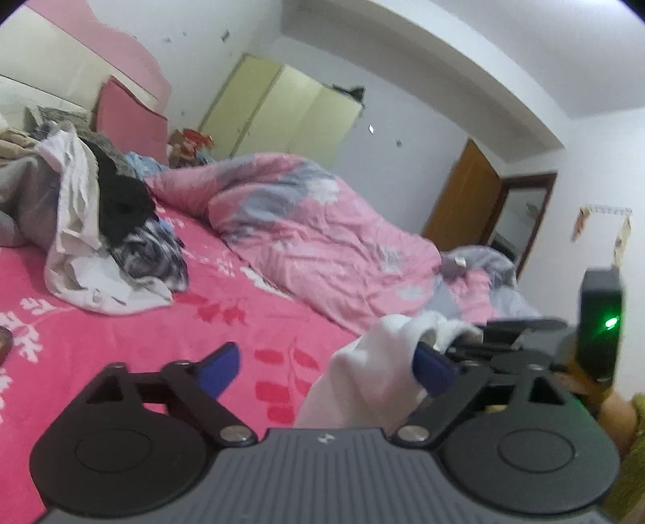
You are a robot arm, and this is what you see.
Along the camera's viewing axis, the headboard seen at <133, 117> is 37 inches out.
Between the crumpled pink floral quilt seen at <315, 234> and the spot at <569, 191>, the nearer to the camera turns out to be the crumpled pink floral quilt seen at <315, 234>.
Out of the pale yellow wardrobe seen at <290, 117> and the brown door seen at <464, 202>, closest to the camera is the pale yellow wardrobe.
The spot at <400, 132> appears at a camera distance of 99 inches.
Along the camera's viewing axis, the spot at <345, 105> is 81 inches out.
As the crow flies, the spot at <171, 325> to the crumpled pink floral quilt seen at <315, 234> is 24 inches.
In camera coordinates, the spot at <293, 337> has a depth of 20 inches.
